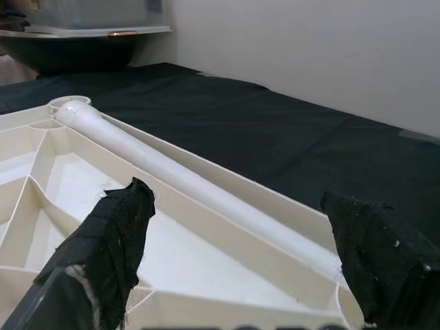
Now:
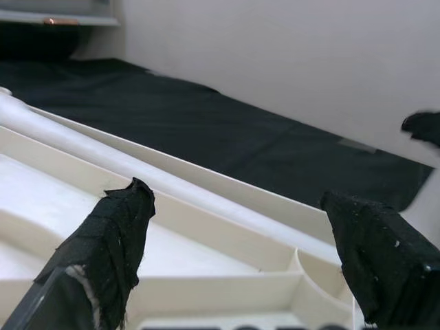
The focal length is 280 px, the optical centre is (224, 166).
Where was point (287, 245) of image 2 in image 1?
hidden
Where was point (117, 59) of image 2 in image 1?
[169, 63]
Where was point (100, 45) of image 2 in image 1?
[155, 52]
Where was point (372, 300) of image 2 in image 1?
on the gripper
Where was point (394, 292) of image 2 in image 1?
on the gripper
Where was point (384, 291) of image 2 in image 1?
on the gripper
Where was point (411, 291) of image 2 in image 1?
on the gripper
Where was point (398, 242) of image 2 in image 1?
on the gripper
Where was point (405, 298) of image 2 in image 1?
on the gripper
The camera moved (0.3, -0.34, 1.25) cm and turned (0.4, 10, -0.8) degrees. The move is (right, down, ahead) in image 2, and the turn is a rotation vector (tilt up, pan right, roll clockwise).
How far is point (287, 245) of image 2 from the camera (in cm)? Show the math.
Same point in image 1: hidden, so can't triangulate
Depth by eye ≈ 19.7 cm
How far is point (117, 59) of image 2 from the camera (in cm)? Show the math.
Same point in image 1: (169, 63)
Lens distortion: small
With the camera's turn undone = (169, 63) rotated by (-0.4, -10, 0.8) degrees = (118, 59)
Shift in x = 118 - 117 = 1 px, too small to triangulate
Depth by eye ≈ 77.3 cm
